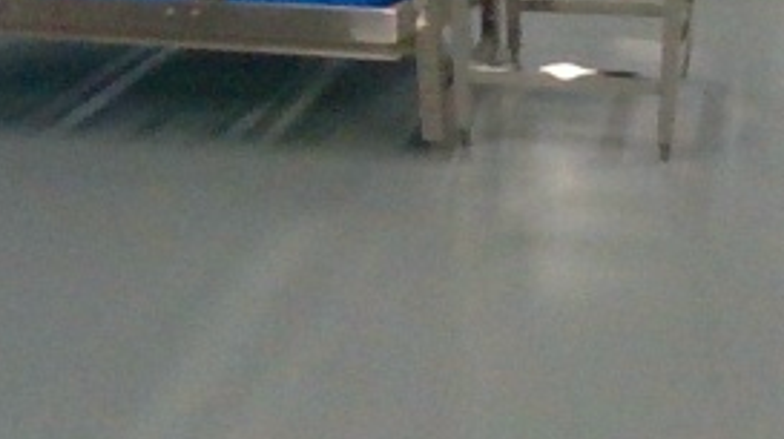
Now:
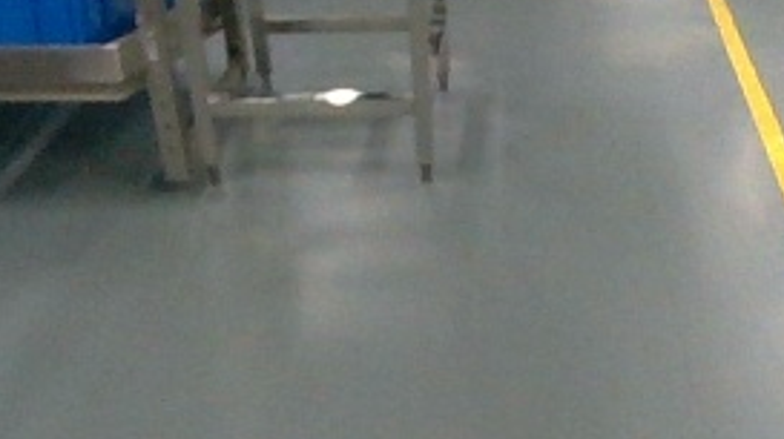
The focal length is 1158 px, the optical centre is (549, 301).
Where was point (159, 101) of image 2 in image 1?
[424, 64]
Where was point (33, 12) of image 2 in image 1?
out of view
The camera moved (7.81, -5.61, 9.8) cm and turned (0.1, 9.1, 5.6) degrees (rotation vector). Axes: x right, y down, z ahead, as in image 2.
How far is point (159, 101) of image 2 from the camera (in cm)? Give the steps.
In image 1: (424, 64)
Lens distortion: small
Corrected for the turn = (424, 64) rotated by (-0.1, -9.1, -5.6) degrees = (210, 81)
Shift in x = 210 − 159 = 51 px
Pixels from centre = 210 − 549 = -339 px
Depth = (focal length × move right − pixels from centre × move ahead) ÷ shift = (1158 × 7.81 − (-339) × 9.8) ÷ 51 = (9043.98 − (-3322.2)) ÷ 51 = 12366.18 ÷ 51 = 242.5 cm
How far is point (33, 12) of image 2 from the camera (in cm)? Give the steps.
In image 1: out of view, so can't triangulate
Estimated depth ≈ 217.2 cm
